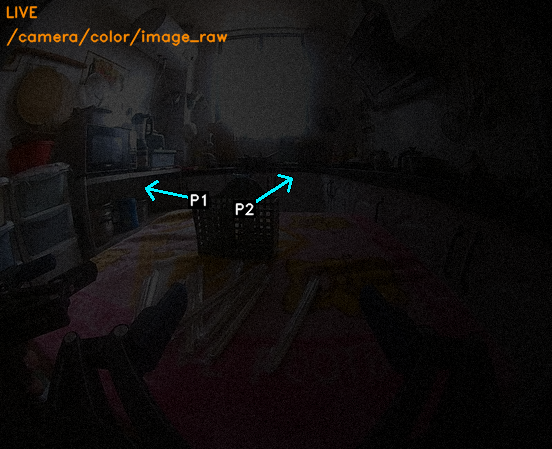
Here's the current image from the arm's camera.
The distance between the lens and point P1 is 5.8 feet.
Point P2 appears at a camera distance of 6.0 feet.
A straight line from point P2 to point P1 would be 4.6 feet long.
